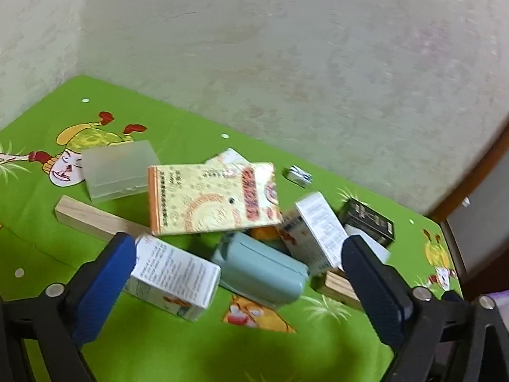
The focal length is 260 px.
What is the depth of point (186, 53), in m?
0.347
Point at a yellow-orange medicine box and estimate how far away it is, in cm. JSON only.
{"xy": [212, 200], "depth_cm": 18.9}
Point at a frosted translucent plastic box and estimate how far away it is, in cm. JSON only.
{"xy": [117, 174], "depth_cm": 23.8}
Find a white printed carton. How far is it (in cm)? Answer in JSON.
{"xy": [177, 277], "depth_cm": 17.2}
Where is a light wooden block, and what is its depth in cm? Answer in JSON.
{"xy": [91, 222], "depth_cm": 19.6}
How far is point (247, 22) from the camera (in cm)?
31.1
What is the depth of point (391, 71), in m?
0.319
